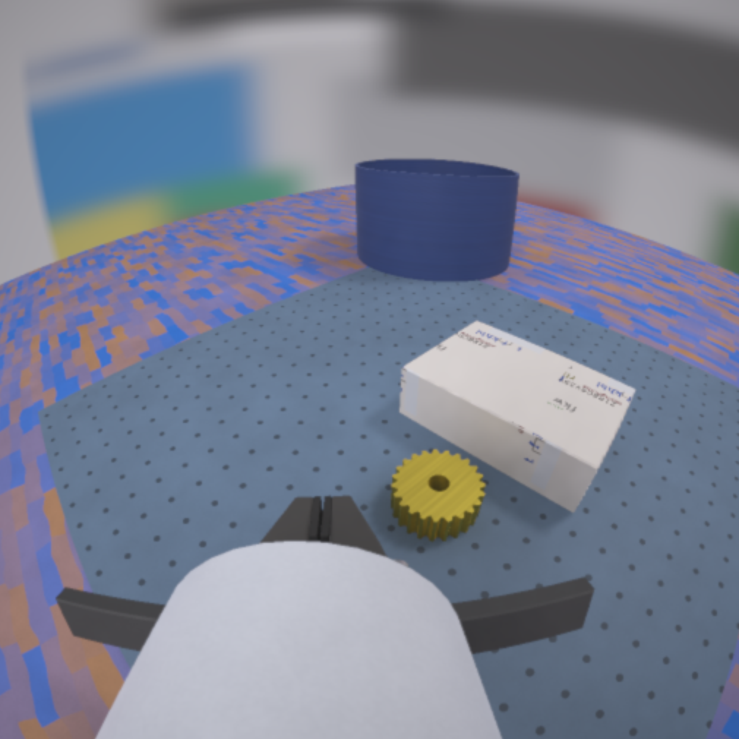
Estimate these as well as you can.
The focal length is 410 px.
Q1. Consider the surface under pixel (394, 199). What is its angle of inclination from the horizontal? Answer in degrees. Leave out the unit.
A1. 90

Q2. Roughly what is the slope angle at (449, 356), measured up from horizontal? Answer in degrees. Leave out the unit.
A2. 0

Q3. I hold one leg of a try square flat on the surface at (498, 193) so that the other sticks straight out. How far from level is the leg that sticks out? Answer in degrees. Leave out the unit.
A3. 0

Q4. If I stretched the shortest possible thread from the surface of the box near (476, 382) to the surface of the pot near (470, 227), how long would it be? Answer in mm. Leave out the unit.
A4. 143

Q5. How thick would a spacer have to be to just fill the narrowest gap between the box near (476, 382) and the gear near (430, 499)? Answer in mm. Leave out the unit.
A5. 17

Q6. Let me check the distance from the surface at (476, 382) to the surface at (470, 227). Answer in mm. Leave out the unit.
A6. 218

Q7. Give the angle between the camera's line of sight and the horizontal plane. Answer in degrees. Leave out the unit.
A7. 34

